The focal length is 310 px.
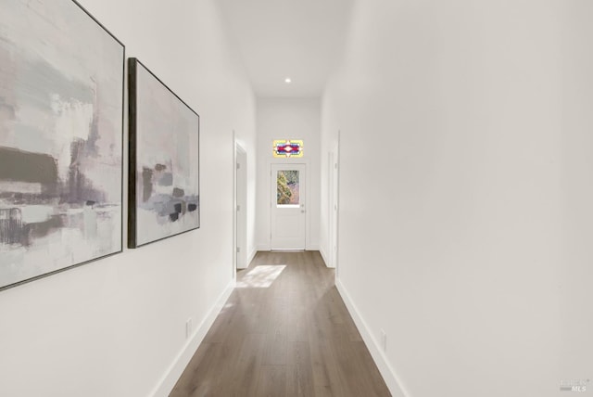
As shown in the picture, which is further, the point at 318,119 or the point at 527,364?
the point at 318,119

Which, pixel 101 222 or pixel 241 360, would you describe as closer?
pixel 101 222

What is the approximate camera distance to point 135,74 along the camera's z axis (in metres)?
1.45

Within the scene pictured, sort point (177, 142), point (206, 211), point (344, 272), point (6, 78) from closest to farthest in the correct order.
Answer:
point (6, 78), point (177, 142), point (206, 211), point (344, 272)

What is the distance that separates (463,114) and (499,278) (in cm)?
60

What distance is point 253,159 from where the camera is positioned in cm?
599

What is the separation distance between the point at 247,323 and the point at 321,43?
145 inches

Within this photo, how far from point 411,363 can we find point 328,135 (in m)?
4.11

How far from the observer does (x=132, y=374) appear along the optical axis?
1.51 metres

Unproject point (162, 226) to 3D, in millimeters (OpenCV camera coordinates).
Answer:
(-773, 163, 1770)

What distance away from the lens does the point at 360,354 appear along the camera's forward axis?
2.44 metres

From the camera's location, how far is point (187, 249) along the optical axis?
7.48 ft

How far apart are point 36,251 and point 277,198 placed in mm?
5779

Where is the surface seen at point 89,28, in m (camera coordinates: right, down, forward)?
(-0.75, -0.62, 1.11)

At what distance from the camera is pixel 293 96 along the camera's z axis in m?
6.50

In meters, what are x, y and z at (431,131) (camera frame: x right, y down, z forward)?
(0.63, -0.32, 1.44)

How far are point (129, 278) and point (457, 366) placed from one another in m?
1.48

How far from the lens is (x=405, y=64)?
176 cm

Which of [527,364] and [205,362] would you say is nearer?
[527,364]

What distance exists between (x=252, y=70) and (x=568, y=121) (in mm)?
5055

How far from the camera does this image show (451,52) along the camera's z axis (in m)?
1.25

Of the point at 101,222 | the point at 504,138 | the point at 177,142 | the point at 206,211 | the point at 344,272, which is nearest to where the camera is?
the point at 504,138

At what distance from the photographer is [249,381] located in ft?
6.80
